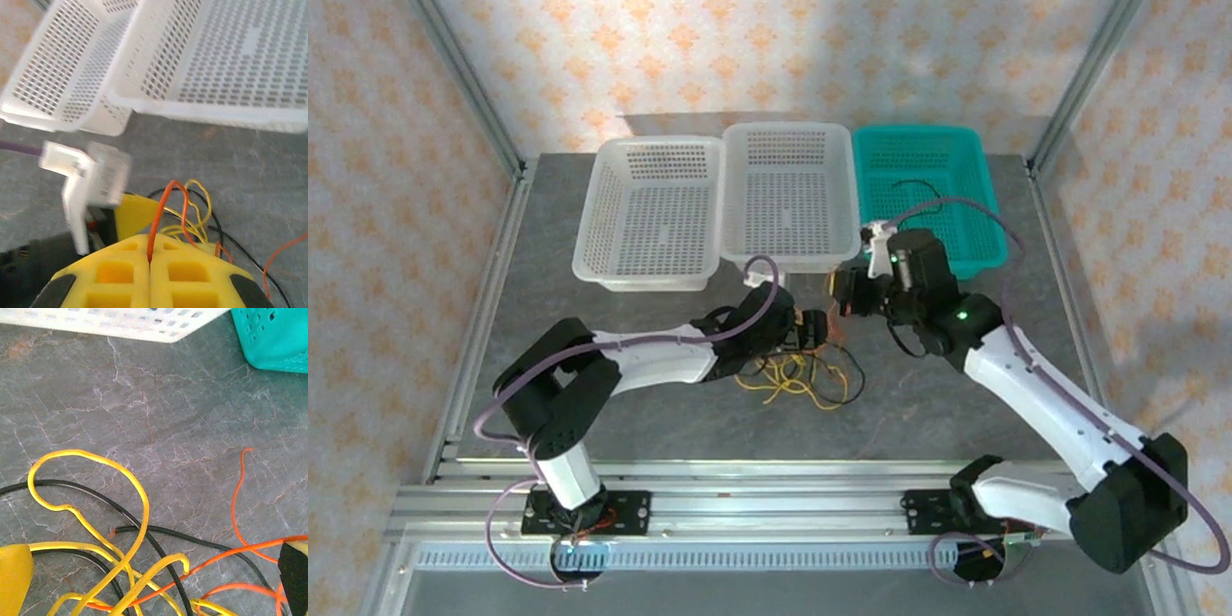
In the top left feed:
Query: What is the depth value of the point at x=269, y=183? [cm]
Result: 28.4 centimetres
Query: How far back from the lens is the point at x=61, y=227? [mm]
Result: 406 millimetres
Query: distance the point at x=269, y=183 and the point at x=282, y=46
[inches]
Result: 7.4 inches
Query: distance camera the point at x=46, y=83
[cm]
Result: 50.0 centimetres
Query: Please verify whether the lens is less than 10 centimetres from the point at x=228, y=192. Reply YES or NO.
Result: NO
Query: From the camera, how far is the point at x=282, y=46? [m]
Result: 0.332 metres
